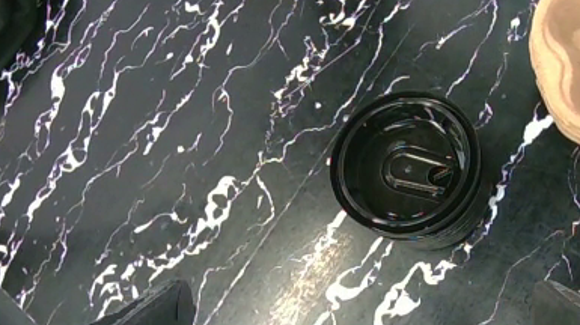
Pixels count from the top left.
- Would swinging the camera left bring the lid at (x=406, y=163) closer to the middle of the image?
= no
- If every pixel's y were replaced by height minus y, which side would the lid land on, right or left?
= right
